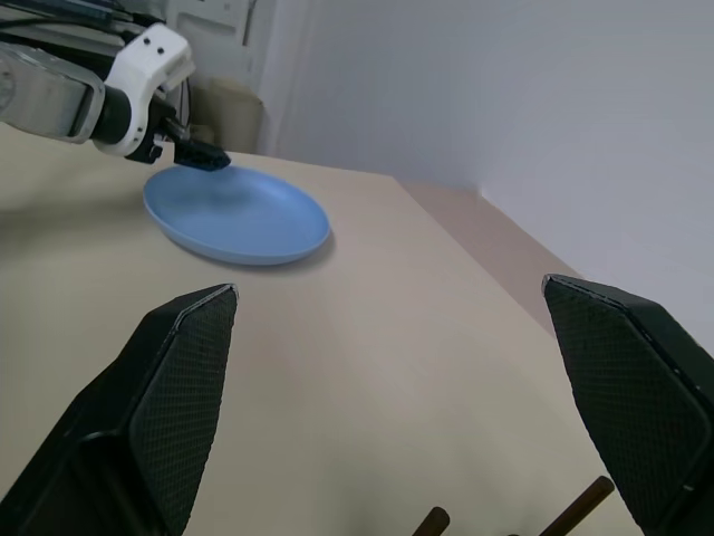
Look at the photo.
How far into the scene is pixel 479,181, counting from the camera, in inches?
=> 32.0 inches
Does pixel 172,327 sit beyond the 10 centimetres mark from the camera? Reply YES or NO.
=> NO
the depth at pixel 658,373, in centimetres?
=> 6.5 centimetres
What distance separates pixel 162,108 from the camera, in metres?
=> 0.406 metres
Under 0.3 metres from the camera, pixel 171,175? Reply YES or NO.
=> NO
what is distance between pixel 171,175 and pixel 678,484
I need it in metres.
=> 0.484 metres
